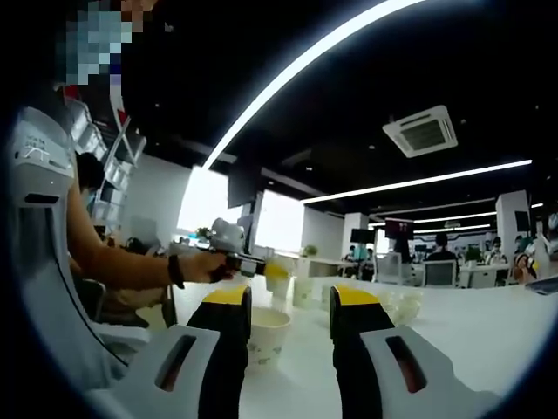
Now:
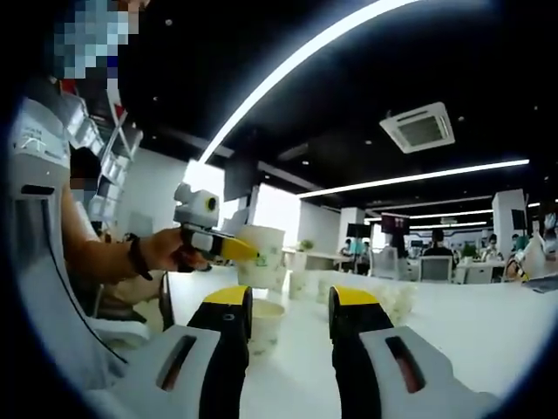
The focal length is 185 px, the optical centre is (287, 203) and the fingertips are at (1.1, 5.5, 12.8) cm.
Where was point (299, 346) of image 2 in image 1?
[303, 353]
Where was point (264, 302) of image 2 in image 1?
[268, 310]
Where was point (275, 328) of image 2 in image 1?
[280, 337]
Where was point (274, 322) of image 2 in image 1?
[278, 331]
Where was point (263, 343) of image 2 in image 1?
[268, 352]
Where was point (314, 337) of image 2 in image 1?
[318, 344]
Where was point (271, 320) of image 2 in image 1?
[276, 330]
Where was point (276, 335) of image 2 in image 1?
[281, 344]
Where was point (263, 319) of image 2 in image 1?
[268, 329]
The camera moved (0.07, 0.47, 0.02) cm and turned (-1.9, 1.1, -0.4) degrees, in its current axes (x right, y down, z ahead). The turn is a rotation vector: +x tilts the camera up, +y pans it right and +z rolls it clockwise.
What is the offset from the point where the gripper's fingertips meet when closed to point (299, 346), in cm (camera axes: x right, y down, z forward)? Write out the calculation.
Same point in image 1: (303, 353)
Lens distortion: too large to triangulate
Depth by eye ~ 24.5 cm
Right of the camera ~ 2.0 cm
Down from the camera ~ 24.2 cm
Offset = (right, down, depth) - fingertips = (2.0, 24.2, 24.5) - (1.1, 5.5, 12.8) = (0.9, 18.7, 11.7) cm
Would closing now pinch that exact spot? no
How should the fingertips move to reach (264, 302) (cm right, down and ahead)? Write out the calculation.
Same point in image 1: (268, 310)
Lens distortion: too large to triangulate
Depth by eye ~ 23.5 cm
Right of the camera ~ -3.2 cm
Down from the camera ~ 14.0 cm
Offset = (right, down, depth) - fingertips = (-3.2, 14.0, 23.5) - (1.1, 5.5, 12.8) = (-4.3, 8.5, 10.7) cm
Would closing now pinch that exact spot? no
